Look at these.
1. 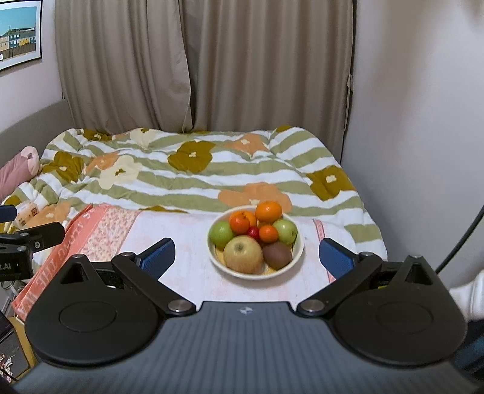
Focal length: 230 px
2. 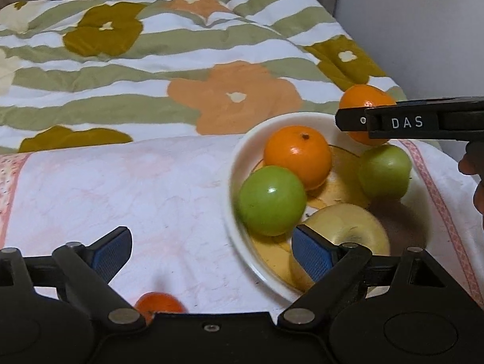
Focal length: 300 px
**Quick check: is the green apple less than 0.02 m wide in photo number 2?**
no

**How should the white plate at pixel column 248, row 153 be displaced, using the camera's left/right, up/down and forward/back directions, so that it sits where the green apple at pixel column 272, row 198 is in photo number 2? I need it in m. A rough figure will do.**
0.01 m to the right, then 0.03 m down, then 0.05 m back

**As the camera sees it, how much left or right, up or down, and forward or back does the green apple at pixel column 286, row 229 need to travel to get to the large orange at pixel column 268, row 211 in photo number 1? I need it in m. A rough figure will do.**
0.03 m to the left, then 0.03 m up, then 0.03 m forward

